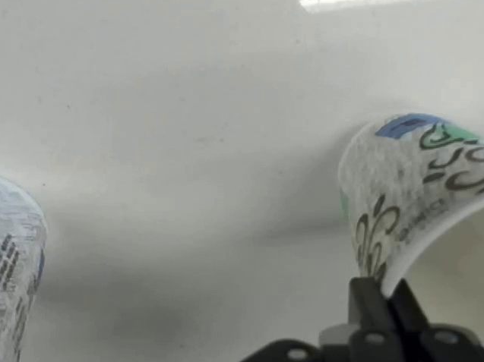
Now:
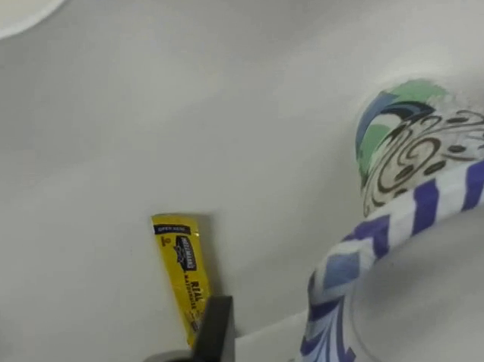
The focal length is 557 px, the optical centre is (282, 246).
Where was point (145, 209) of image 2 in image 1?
out of view
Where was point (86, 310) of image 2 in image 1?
out of view
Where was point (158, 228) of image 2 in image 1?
out of view
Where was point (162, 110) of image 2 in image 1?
out of view
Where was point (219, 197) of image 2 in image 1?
out of view
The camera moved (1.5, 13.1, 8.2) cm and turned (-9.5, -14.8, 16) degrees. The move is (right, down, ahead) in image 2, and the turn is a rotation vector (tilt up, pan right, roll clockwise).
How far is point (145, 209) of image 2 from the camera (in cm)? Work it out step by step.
In image 1: out of view, so can't triangulate
Estimated depth ≈ 31.8 cm
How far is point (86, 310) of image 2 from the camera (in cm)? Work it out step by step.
In image 1: out of view, so can't triangulate
Estimated depth ≈ 36.6 cm
